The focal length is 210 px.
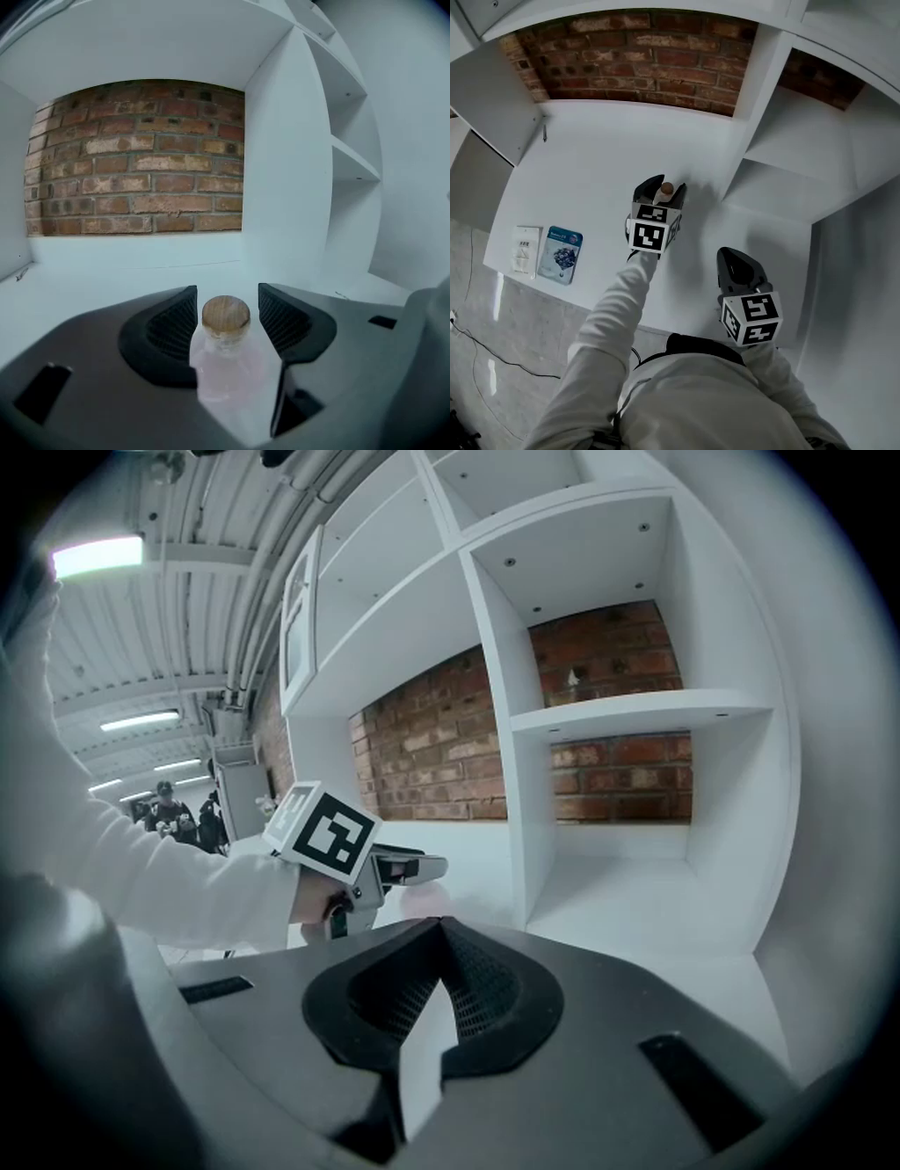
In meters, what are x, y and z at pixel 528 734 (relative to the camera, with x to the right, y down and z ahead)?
(0.094, -0.090, 0.233)

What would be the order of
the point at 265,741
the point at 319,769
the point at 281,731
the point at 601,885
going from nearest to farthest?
1. the point at 601,885
2. the point at 319,769
3. the point at 281,731
4. the point at 265,741

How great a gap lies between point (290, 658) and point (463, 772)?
2.175ft

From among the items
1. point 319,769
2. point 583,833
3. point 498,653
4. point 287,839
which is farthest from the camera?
point 319,769

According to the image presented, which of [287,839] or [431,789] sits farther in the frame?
[431,789]

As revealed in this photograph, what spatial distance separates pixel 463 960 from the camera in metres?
0.082

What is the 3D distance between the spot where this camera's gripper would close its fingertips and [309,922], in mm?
135

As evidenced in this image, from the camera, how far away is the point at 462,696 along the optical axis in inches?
21.25

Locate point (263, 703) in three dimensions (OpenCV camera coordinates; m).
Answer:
(-2.166, -1.269, 1.870)

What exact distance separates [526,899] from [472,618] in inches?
18.88

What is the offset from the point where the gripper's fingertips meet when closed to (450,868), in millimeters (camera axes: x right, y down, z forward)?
(13, 77, 368)

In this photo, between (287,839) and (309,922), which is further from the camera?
(309,922)

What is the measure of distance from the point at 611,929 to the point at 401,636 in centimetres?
58.5

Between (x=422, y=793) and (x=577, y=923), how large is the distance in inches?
22.79

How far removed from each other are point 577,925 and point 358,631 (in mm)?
577

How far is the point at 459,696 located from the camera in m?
0.543

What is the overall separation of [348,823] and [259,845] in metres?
1.600

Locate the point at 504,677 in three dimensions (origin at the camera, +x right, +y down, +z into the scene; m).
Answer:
(0.058, -0.139, 0.193)

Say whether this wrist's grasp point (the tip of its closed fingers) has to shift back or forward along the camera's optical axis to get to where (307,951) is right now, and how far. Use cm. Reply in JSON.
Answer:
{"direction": "back", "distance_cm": 4.2}

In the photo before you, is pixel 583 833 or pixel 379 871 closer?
pixel 379 871

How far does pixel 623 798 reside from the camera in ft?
1.233

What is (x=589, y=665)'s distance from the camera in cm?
34.8

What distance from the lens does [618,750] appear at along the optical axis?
362mm

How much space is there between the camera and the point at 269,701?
5.557ft

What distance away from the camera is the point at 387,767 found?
2.581 feet

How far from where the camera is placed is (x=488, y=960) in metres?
0.069

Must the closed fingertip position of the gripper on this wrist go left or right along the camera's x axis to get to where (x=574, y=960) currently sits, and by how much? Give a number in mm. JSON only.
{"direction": "right", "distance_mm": 52}
